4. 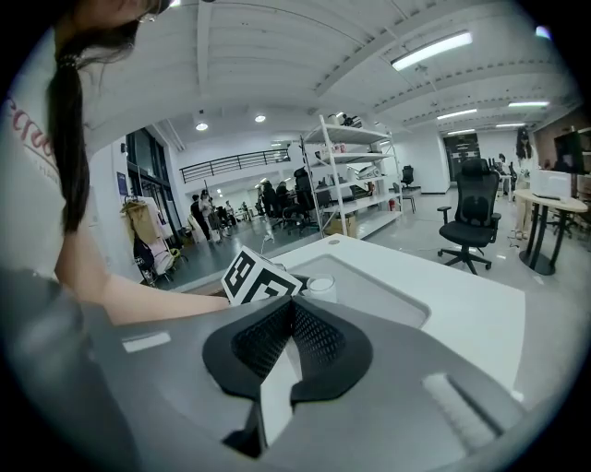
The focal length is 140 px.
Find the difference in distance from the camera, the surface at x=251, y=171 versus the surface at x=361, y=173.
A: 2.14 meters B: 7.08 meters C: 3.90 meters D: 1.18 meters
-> C: 3.90 meters
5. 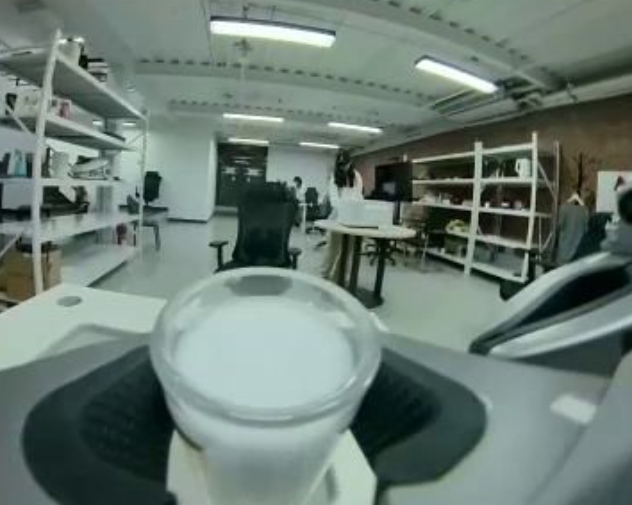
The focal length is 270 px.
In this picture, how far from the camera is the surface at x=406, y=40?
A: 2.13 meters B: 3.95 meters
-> A: 2.13 meters
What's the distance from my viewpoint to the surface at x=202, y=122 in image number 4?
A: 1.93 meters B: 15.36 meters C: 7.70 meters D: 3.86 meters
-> D: 3.86 meters
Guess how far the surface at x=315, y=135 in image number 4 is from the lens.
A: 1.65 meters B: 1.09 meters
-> A: 1.65 meters
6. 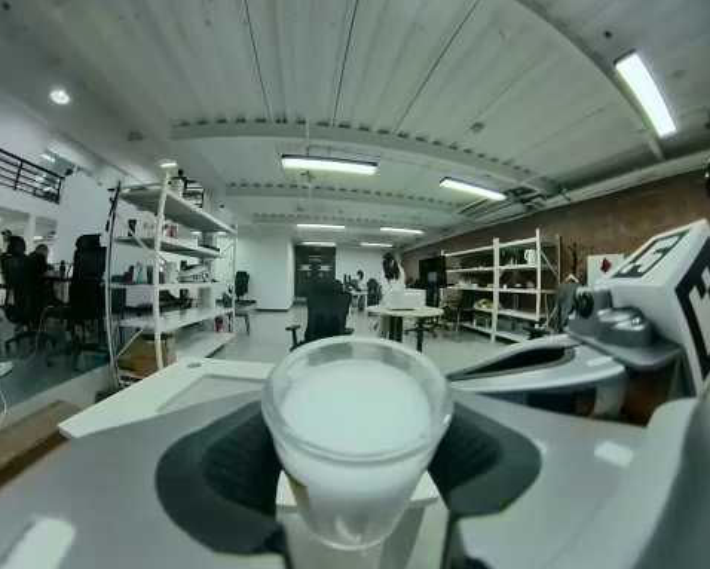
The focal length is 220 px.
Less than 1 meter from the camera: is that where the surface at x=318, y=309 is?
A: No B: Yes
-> A: No
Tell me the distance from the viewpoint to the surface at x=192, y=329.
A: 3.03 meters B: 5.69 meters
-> A: 3.03 meters
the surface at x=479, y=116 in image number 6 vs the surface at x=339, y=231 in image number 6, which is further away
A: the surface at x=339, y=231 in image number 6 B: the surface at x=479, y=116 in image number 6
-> A: the surface at x=339, y=231 in image number 6
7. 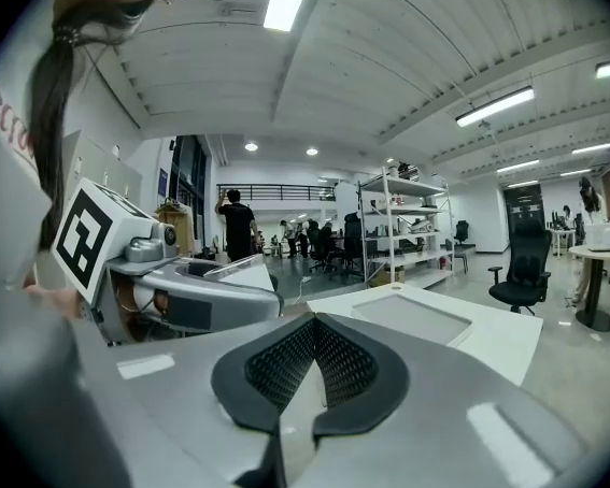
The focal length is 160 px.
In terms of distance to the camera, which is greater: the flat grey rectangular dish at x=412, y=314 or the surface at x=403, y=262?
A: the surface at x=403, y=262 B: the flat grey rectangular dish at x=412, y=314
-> A: the surface at x=403, y=262
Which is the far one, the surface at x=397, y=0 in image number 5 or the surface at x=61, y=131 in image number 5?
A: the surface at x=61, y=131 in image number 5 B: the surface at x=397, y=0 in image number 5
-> B: the surface at x=397, y=0 in image number 5
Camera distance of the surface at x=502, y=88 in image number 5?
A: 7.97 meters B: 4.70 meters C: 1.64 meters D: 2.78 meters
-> D: 2.78 meters
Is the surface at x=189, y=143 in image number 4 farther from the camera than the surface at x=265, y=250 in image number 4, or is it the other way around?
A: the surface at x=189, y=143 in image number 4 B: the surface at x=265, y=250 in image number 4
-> A: the surface at x=189, y=143 in image number 4
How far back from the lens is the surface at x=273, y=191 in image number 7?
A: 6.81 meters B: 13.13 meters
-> A: 6.81 meters
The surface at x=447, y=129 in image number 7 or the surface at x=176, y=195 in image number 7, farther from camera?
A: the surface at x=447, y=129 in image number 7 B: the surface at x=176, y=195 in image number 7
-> B: the surface at x=176, y=195 in image number 7
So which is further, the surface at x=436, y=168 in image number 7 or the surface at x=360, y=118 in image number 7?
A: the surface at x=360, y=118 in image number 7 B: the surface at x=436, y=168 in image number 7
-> B: the surface at x=436, y=168 in image number 7
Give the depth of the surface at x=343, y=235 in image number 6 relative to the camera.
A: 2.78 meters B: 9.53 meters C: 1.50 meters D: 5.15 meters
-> D: 5.15 meters
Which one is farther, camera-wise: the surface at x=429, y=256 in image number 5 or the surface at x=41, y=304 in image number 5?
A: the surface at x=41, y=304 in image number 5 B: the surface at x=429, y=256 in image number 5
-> B: the surface at x=429, y=256 in image number 5
